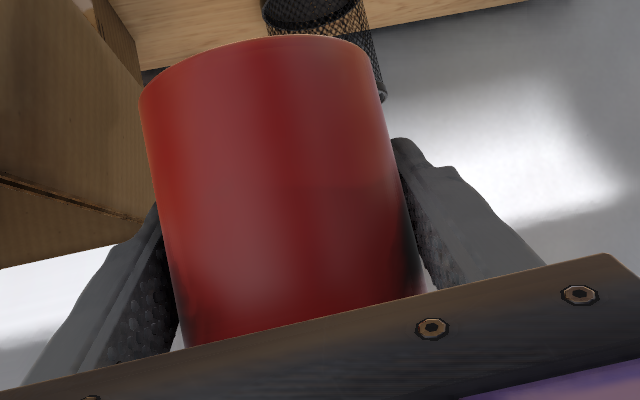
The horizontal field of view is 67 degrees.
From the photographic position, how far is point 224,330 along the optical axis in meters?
0.118

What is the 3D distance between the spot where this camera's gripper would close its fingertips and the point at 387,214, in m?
0.065

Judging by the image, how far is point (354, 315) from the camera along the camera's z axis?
74mm

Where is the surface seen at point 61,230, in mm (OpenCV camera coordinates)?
(-198, 23, 373)

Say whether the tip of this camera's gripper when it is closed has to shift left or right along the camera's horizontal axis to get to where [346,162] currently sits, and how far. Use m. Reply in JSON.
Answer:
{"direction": "right", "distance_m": 0.018}

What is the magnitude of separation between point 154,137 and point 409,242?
0.247ft

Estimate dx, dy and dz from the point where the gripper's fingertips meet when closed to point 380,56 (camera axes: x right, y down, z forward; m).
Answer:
(0.072, -0.142, 0.304)

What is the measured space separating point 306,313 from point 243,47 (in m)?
0.066

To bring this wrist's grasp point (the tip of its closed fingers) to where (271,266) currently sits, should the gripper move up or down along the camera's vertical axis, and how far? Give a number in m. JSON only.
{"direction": "down", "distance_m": 0.018}

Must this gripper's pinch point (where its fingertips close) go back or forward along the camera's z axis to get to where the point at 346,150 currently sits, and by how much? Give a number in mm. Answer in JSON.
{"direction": "back", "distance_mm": 62}

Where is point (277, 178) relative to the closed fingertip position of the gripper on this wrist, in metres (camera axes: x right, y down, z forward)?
(0.001, -0.003, -0.069)

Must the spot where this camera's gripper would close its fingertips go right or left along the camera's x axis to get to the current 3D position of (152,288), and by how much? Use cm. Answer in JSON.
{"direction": "left", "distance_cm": 3.3}

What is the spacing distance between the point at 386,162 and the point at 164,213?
6.2 cm

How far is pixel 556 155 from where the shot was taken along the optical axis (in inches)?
19.34

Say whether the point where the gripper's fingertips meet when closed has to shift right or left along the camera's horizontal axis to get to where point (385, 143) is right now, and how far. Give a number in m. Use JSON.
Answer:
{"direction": "right", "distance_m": 0.030}

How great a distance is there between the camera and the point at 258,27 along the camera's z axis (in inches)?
16.82

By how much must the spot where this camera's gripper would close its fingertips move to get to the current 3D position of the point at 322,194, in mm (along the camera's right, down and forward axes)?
(12, 1, -67)

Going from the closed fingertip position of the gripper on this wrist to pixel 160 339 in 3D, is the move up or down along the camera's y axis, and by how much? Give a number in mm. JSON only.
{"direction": "down", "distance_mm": 39}

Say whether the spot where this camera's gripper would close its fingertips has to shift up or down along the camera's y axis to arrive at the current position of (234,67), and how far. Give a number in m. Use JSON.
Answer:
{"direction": "up", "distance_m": 0.030}

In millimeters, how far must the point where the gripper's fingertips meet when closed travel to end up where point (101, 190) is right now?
96
